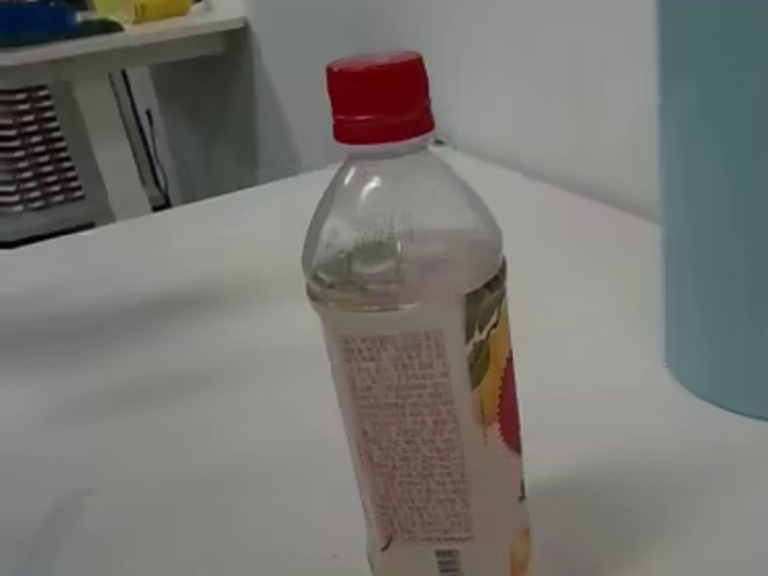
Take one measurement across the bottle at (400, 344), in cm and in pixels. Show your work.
Real span: about 6.1 cm
Opposite edges: (329, 354), (509, 330)
Span in the image = sqrt((509 - 329)^2 + (354 - 330)^2) = 182 px
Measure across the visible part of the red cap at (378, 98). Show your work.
Real span: about 2.8 cm
Opposite edges: (332, 105), (427, 91)
Span in the image = sqrt((427 - 332)^2 + (105 - 91)^2) = 96 px
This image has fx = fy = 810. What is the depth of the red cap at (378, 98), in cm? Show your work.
Distance from the camera = focal length * real span / span in the image = 810 * 2.8 / 96 = 23.6 cm
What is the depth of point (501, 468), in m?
0.291
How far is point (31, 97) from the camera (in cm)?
292.2
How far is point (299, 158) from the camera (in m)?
1.505
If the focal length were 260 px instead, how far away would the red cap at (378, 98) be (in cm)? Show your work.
Distance from the camera = focal length * real span / span in the image = 260 * 2.8 / 96 = 7.6 cm
